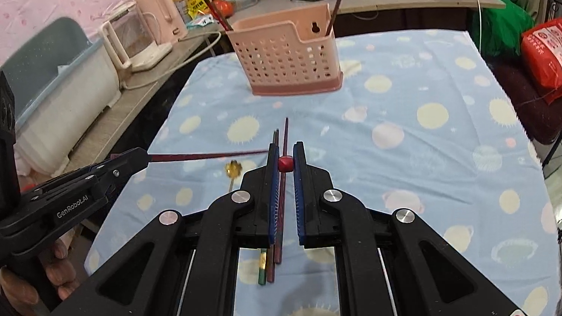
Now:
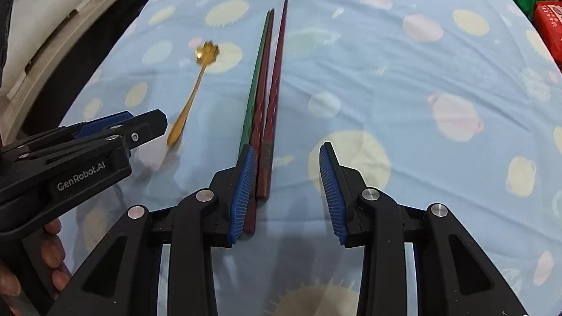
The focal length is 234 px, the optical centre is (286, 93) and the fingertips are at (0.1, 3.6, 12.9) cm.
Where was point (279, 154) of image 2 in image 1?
[287, 238]
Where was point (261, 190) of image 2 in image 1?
[276, 259]
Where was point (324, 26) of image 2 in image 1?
[314, 145]
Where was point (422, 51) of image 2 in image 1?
[384, 157]
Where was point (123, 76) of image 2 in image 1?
[168, 179]
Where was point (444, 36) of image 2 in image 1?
[404, 139]
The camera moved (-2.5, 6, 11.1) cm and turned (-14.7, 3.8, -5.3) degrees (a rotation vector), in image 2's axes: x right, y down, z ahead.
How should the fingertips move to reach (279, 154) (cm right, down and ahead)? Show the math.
Match in image 1: (287, 238)
Lens distortion: too large to triangulate
Depth by eye ≈ 15.8 cm
Right of the camera = (x - centre x) * depth / focal length = (279 - 286) * 15.8 / 234 = -0.5 cm
Down from the camera = (y - centre y) * depth / focal length = (154 - 93) * 15.8 / 234 = 4.1 cm
Offset = (right, down, depth) - fingertips = (-0.5, 4.1, 15.8) - (0.1, 3.6, 12.9) = (-0.6, 0.5, 2.9) cm
Is that point where the fingertips would close? no
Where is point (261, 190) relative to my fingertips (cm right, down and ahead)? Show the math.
Match in image 1: (276, 259)
Lens distortion: too large to triangulate
Depth by eye ≈ 13.9 cm
Right of the camera ≈ -1.6 cm
Down from the camera ≈ 6.1 cm
Offset = (right, down, depth) - fingertips = (-1.6, 6.1, 13.9) - (0.1, 3.6, 12.9) = (-1.7, 2.5, 1.0) cm
Is that point where the fingertips would close? no
